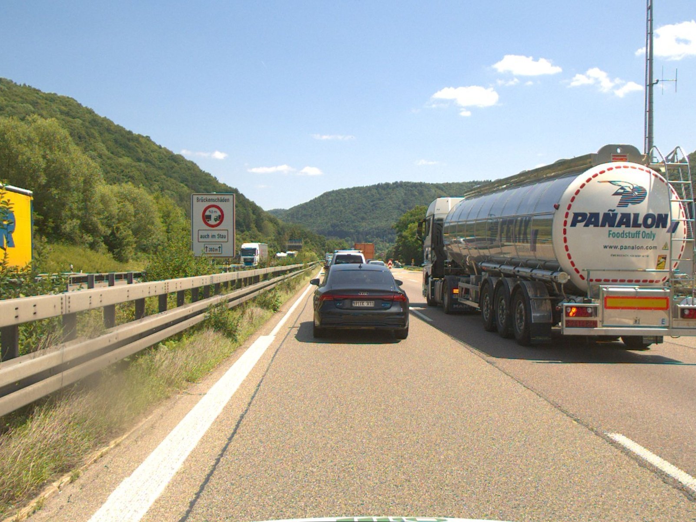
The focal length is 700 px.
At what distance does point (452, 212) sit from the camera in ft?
71.2

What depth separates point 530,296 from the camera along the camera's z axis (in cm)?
1249

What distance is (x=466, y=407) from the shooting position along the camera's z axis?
7.22 m

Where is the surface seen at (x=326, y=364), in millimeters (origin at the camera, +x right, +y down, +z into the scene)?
(-324, 1447, 10327)

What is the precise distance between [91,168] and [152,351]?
67.4 meters

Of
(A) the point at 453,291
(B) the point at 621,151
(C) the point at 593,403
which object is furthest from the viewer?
(A) the point at 453,291

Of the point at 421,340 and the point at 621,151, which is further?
the point at 421,340

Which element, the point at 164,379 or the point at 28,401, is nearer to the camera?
the point at 28,401

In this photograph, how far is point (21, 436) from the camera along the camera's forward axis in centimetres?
501

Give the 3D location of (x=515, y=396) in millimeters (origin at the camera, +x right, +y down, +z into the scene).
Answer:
(1923, 1484, 8045)

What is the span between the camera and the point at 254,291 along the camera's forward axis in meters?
20.7

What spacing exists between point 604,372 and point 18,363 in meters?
7.62

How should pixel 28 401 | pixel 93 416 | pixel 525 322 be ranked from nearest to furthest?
pixel 28 401, pixel 93 416, pixel 525 322

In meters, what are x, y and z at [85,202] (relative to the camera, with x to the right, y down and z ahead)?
(-26.60, -5.71, 71.40)

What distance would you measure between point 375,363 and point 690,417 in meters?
4.55

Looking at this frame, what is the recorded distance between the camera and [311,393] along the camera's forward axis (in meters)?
8.11

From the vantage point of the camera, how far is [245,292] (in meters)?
17.8

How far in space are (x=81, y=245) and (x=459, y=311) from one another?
60.8 meters

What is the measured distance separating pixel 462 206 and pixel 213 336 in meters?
11.1

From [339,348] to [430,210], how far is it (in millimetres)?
12975

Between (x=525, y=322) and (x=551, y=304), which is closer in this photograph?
(x=551, y=304)

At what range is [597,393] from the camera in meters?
8.29

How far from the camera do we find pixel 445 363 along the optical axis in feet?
34.7
